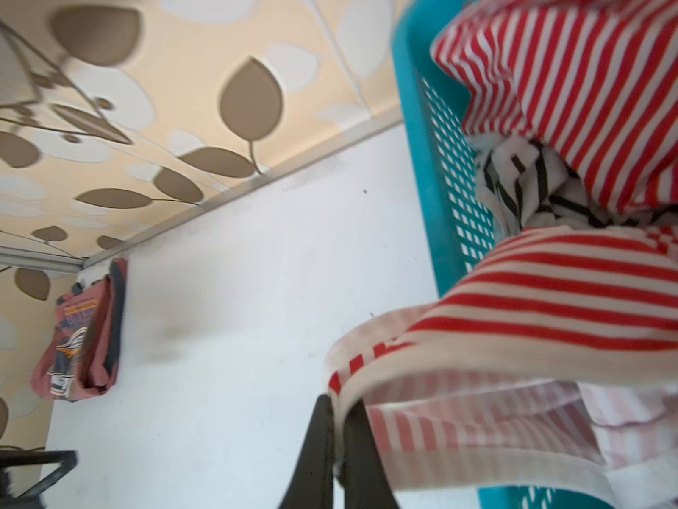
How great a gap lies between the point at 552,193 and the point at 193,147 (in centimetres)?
38.5

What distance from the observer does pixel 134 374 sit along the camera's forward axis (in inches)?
18.79

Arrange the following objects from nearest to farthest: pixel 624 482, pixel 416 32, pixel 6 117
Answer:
1. pixel 624 482
2. pixel 416 32
3. pixel 6 117

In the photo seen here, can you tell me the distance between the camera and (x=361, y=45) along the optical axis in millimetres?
262

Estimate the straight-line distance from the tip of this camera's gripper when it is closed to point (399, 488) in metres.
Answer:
0.03

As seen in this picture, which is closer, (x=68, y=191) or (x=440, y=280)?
(x=440, y=280)

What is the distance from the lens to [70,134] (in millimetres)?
327

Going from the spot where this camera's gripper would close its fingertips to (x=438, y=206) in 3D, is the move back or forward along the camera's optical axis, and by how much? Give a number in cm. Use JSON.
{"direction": "forward", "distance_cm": 6.7}

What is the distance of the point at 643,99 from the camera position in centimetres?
14.4

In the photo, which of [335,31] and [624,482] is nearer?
[624,482]

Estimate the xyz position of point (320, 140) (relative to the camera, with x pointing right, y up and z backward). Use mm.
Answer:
(-25, 140, -371)

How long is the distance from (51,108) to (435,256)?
0.41 m

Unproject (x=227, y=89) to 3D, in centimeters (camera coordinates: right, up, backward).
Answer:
(-11.6, 16.1, -29.2)

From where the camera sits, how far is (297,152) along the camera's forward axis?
0.39 m

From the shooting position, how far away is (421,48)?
207 millimetres

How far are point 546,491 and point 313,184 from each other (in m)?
0.32

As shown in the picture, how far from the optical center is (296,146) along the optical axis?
15.13 inches

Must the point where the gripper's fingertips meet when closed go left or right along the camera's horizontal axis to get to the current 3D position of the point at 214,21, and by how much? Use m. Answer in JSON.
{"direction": "left", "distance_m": 0.102}

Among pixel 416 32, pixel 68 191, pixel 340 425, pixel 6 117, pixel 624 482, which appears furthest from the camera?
pixel 68 191

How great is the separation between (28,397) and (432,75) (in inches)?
39.80

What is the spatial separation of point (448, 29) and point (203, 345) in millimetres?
432

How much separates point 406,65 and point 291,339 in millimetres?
270

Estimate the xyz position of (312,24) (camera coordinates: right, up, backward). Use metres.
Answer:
(-0.023, 0.183, -0.240)

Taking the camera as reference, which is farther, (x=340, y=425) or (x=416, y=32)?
(x=416, y=32)

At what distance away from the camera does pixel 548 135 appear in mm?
180

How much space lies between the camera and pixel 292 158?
0.39m

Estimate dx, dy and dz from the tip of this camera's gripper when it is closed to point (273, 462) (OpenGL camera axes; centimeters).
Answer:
(-6.9, -16.1, -21.3)
